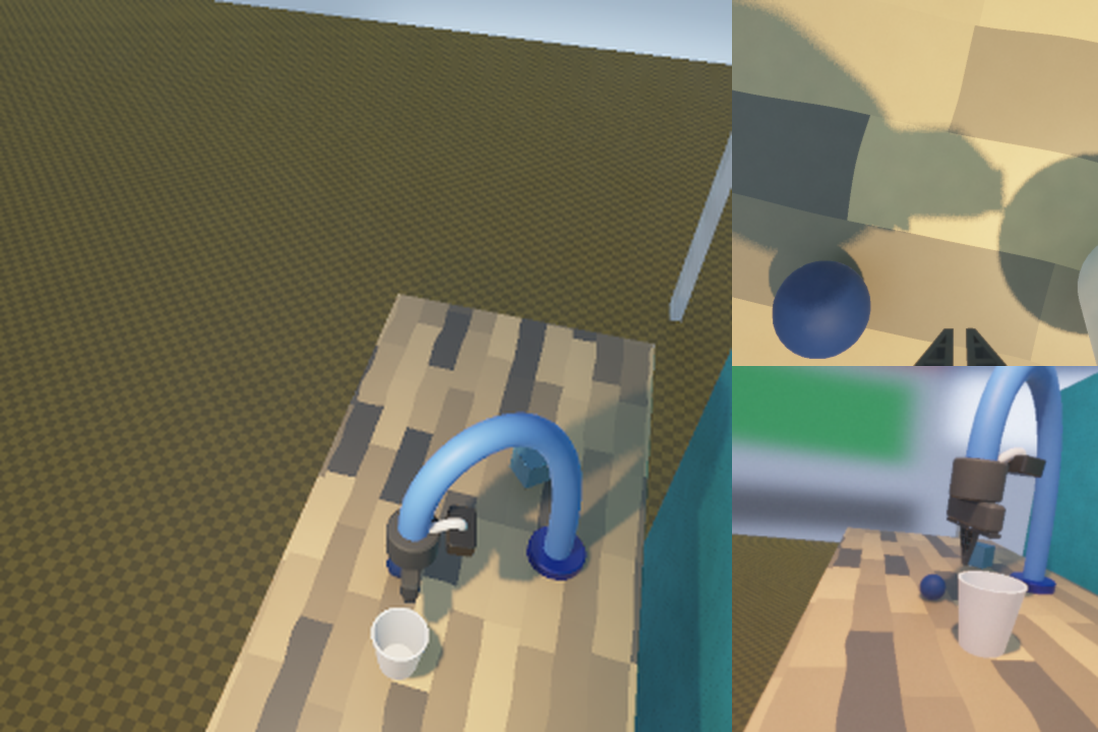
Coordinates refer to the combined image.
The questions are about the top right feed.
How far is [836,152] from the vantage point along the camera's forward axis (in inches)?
8.36

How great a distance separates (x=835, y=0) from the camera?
0.206 metres

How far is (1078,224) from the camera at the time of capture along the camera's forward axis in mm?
199

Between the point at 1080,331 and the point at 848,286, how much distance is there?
11.5 cm

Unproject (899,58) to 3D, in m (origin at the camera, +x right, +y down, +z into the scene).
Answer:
(-0.007, -0.059, 0.204)

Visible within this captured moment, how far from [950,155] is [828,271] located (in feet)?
0.251

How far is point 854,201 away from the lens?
213mm

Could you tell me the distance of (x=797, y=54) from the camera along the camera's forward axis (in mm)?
211

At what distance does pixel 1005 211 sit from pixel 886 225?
0.058 metres

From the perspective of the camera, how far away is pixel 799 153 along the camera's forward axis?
215 mm

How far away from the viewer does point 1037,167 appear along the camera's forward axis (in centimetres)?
19.9

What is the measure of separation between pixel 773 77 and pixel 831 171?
53mm

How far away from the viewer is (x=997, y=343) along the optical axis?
0.210 meters

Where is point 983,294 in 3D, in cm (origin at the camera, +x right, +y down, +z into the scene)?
(3.4, 5.5, 20.8)

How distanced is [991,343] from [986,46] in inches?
5.73

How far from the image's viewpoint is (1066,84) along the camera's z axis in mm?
194

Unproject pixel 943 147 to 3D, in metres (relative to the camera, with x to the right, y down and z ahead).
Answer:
(0.014, -0.017, 0.205)
